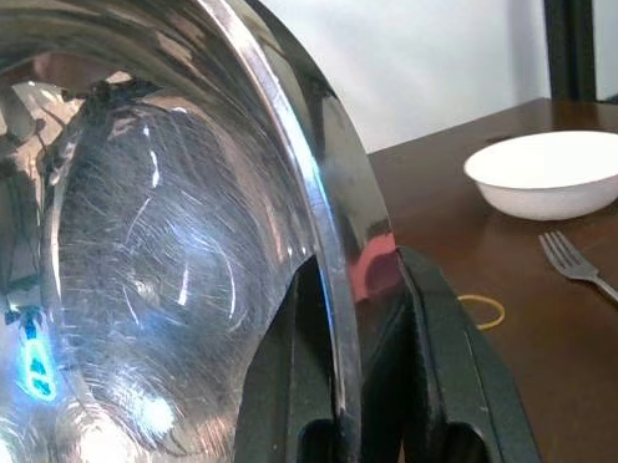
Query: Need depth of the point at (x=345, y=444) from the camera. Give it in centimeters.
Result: Roughly 6.9cm from the viewpoint.
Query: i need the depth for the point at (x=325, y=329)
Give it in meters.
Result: 0.075m from the camera.
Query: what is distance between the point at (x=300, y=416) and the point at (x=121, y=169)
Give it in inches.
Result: Straight line: 3.8in.
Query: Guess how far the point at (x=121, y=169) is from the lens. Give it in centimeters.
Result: I'd say 13.6cm.
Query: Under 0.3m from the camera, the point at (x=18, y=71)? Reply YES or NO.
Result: YES.
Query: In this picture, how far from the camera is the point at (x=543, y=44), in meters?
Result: 0.845m.
